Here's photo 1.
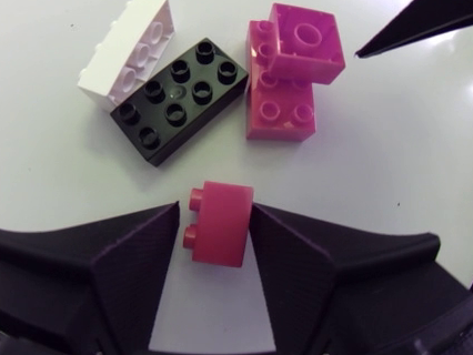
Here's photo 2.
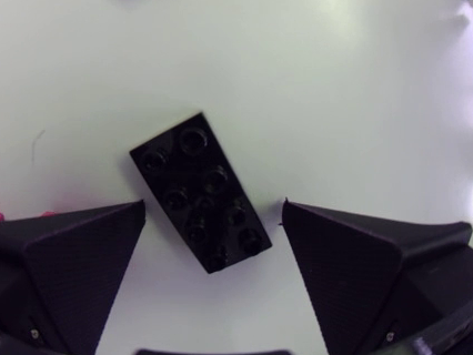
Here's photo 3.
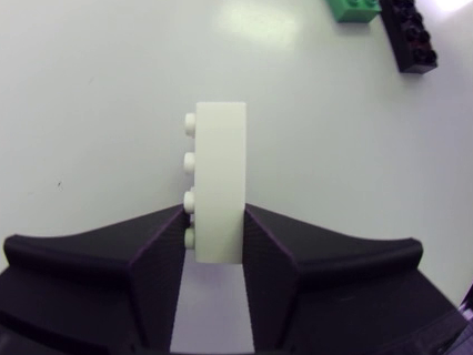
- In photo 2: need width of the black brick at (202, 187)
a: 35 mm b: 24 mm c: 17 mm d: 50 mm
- a
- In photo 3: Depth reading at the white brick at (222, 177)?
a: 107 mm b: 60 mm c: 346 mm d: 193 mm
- a
